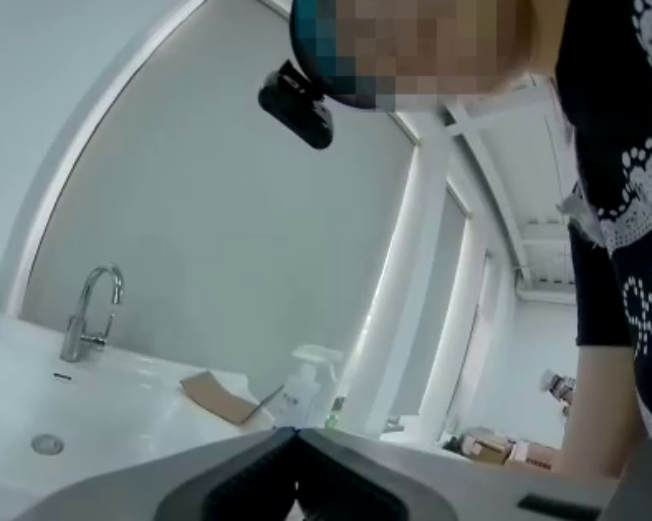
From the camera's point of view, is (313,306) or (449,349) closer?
(313,306)

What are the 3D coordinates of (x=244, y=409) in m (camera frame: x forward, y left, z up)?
(0.537, 0.206, -0.377)

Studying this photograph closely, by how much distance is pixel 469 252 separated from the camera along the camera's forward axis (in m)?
2.32

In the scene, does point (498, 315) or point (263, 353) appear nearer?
point (263, 353)

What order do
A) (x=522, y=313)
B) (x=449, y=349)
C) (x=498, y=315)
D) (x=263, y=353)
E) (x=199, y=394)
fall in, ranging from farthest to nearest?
(x=522, y=313) → (x=498, y=315) → (x=449, y=349) → (x=263, y=353) → (x=199, y=394)

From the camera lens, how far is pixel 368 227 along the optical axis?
143.8 centimetres

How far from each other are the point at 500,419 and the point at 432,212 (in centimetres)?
303.6

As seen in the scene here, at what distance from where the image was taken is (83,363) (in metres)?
0.40

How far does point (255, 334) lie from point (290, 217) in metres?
0.53

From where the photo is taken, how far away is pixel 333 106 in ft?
4.21

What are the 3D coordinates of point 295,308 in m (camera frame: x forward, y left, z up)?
(1.109, 0.138, -0.216)

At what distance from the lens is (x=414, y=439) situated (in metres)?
1.80

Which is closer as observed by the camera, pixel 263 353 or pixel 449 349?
pixel 263 353

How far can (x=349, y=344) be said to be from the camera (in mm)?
1352

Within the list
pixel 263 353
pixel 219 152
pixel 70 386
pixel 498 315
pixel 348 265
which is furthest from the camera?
pixel 498 315

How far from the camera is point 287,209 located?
1088mm

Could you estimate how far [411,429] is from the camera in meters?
1.86

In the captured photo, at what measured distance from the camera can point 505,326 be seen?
2908 mm

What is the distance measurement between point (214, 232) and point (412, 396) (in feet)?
6.25

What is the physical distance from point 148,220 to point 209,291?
0.33 metres

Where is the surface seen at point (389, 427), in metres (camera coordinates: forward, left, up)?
(1.777, -0.572, -1.372)

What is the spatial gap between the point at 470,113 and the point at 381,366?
1.86 metres

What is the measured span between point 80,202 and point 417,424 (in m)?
2.63
